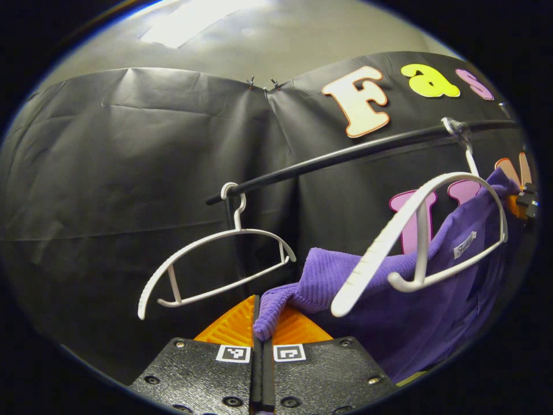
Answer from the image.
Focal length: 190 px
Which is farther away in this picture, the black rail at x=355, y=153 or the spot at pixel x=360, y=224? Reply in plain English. Farther: the spot at pixel x=360, y=224
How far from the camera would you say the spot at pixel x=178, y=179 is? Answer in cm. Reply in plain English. Maybe 37.4 cm.
